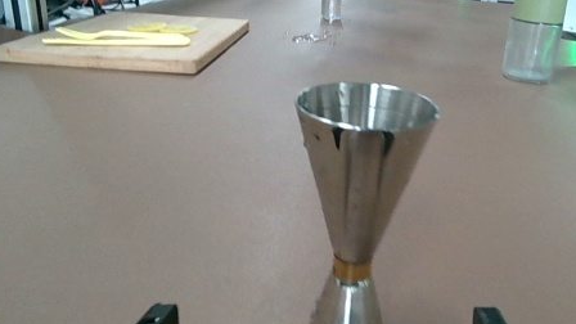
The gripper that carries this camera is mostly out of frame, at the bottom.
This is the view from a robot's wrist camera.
How much should the end effector move right or left, up or down, and forward or back to get to the jigger? Reply in plain English. Answer: Shift 0.8 cm to the right, 4.4 cm up and 0.1 cm forward.
